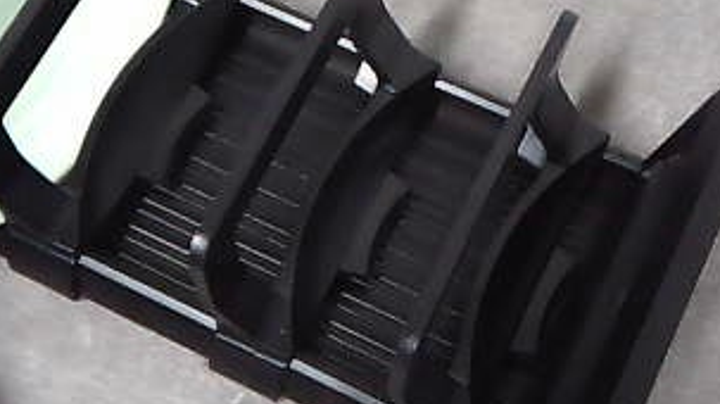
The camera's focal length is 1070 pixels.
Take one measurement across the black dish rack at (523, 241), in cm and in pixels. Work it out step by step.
Real span ≈ 17.8 cm
Opposite edges: (13, 22), (683, 306)
Span in the image = √((683 - 13)² + (306 - 22)²) = 728 px
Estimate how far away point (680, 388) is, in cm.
32.0
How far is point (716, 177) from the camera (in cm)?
25.8
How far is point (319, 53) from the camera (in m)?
0.282
